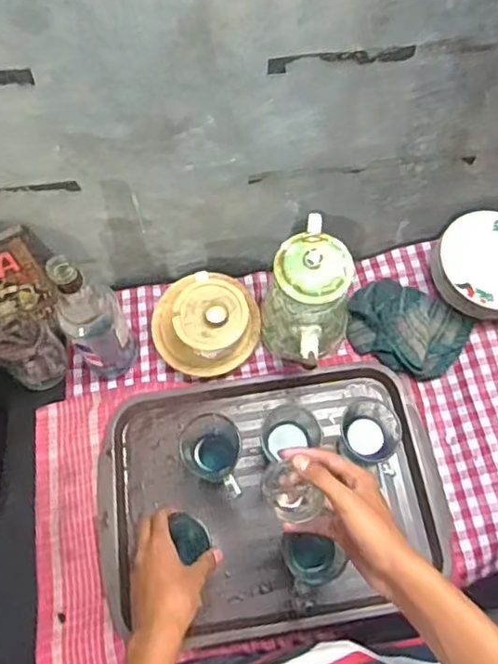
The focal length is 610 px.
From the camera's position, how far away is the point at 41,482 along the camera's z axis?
2.789 feet

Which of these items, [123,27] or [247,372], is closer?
[123,27]

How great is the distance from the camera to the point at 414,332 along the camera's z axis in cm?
88.5

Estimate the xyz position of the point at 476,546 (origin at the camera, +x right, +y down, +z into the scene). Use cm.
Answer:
(28.7, 26.5, 81.8)

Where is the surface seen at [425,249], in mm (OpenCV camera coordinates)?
(277, -132, 944)

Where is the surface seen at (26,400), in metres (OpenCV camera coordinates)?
(-0.314, 0.092, 0.883)

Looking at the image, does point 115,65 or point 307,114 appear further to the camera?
point 307,114

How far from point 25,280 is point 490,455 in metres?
0.663

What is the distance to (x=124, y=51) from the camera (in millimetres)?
526

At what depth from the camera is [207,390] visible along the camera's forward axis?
2.883 feet

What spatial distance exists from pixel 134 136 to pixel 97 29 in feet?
0.501

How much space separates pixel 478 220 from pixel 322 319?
29.8cm

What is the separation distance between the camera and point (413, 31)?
21.51 inches

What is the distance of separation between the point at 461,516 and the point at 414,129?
0.497 meters

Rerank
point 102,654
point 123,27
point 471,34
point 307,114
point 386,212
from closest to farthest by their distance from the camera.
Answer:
point 123,27, point 471,34, point 307,114, point 102,654, point 386,212

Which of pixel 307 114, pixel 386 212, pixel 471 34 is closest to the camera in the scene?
pixel 471 34

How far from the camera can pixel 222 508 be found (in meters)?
0.823

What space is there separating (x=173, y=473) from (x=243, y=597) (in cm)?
17.2

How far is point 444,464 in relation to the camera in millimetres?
855

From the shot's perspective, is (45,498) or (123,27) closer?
(123,27)

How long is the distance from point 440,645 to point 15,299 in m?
0.638

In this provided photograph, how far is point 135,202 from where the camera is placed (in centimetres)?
75.8

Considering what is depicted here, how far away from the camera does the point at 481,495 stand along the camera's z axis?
2.716ft
